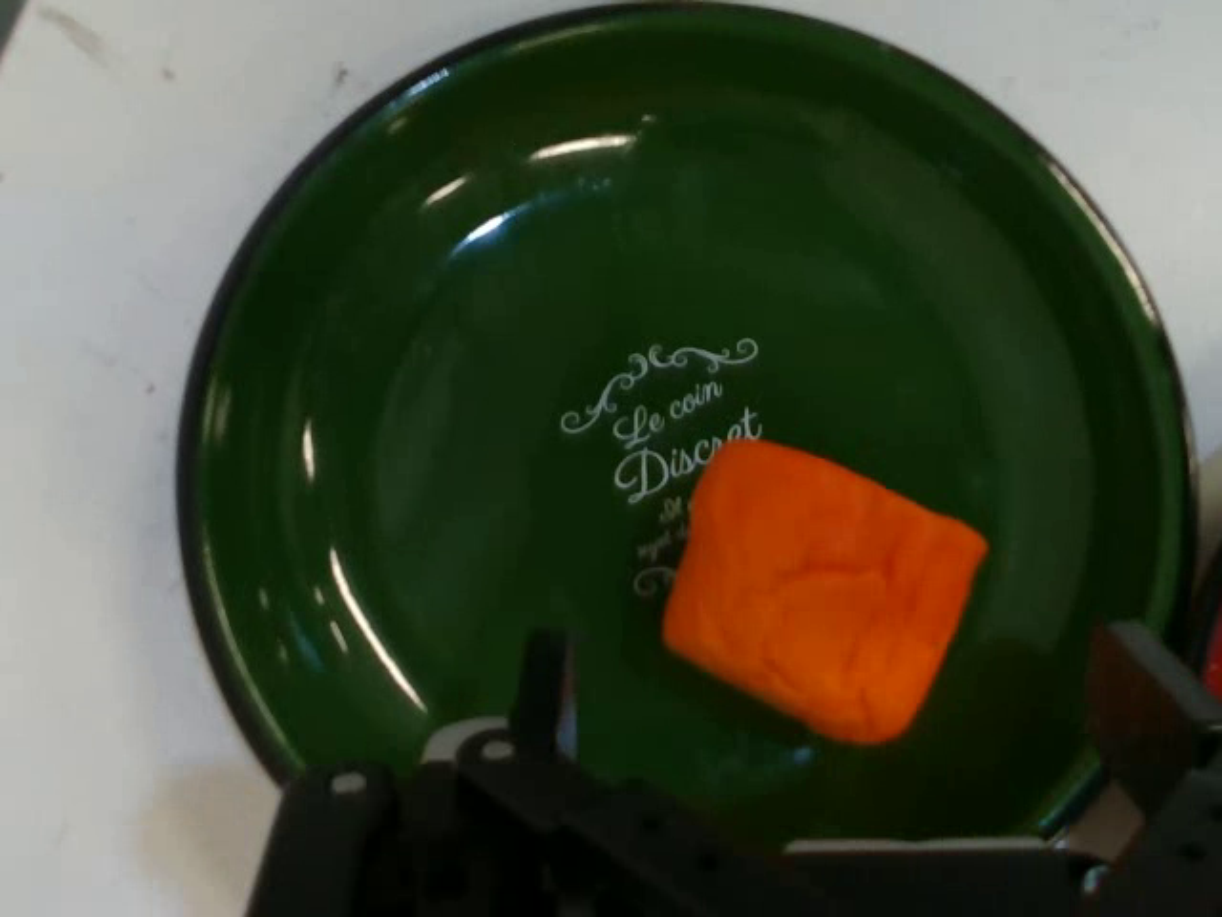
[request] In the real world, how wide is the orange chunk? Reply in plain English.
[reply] Roughly 55 millimeters.
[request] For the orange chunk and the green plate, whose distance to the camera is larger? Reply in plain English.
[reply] The green plate sits farther back.
